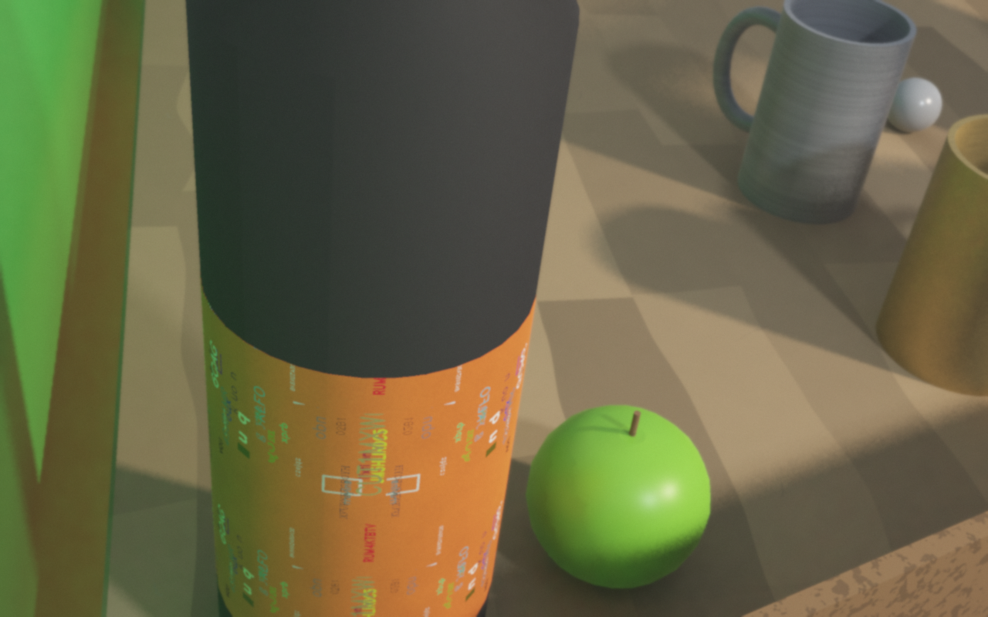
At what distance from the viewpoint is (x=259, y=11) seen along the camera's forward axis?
0.241m

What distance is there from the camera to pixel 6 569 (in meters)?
0.408

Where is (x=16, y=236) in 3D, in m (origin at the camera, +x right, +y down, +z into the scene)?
(-0.178, -0.027, 0.453)

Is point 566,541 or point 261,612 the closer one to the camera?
point 261,612

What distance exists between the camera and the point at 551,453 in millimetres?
424

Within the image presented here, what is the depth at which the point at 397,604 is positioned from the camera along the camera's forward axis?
340mm

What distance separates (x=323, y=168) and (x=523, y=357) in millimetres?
93

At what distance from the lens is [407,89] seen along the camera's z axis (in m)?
0.240

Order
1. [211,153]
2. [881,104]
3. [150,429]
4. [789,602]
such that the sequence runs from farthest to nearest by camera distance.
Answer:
[881,104] → [150,429] → [789,602] → [211,153]

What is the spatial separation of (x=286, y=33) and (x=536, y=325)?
332mm

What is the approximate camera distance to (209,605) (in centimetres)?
41.8

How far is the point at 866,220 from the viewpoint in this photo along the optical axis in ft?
2.174

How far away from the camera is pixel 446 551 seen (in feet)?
1.105

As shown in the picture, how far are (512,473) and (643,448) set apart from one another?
0.272 ft

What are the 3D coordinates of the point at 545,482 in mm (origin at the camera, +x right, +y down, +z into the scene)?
(18, 60, 420)

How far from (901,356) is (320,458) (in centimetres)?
34.8

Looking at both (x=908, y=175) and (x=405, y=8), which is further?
(x=908, y=175)
